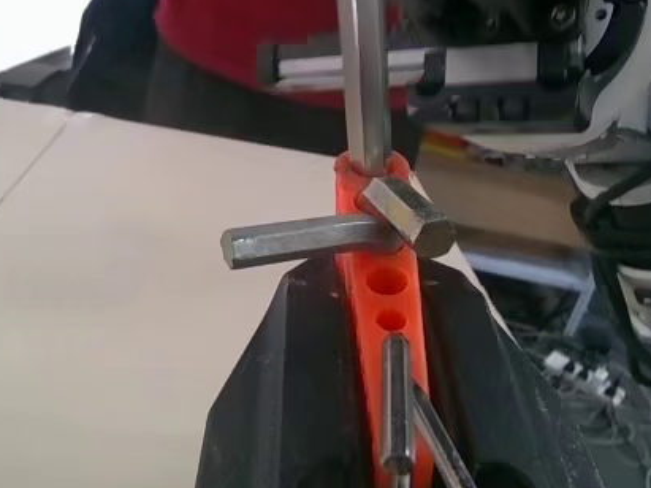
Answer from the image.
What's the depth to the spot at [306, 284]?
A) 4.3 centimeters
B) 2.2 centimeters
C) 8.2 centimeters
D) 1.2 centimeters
C

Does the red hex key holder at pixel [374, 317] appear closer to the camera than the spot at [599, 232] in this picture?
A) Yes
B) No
A

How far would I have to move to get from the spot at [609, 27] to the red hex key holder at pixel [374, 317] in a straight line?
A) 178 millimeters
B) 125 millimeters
B

